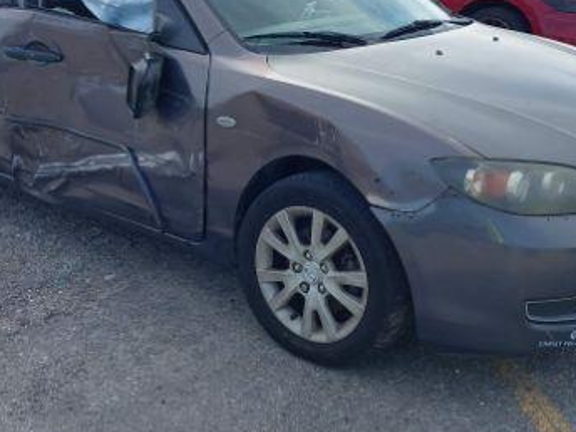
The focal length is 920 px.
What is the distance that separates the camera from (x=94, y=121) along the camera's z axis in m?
3.92

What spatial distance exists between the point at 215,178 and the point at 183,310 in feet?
2.17

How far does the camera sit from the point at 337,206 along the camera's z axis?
3.19 meters

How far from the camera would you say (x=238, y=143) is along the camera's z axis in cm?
348

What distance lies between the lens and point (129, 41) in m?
3.73

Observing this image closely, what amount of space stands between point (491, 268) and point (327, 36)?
4.30 feet

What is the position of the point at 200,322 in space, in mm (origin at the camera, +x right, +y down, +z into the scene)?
(-364, 438, 3836)

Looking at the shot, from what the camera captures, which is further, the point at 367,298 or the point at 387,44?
the point at 387,44

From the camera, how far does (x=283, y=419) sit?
3185 mm

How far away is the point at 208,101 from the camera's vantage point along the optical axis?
3.54 meters

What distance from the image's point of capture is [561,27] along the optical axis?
26.2ft

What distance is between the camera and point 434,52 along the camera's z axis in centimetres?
379

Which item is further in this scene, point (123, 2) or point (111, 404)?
point (123, 2)

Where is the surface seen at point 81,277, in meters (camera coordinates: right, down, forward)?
(-0.94, 0.28, 4.22)

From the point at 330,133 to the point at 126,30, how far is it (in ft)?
3.65

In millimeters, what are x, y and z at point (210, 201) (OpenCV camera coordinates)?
(-309, -58, 3648)

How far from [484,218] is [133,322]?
5.23 feet

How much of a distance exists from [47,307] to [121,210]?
1.68 feet

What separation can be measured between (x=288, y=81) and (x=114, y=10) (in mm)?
978

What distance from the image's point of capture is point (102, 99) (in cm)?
385

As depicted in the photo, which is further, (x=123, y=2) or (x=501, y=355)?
(x=123, y=2)
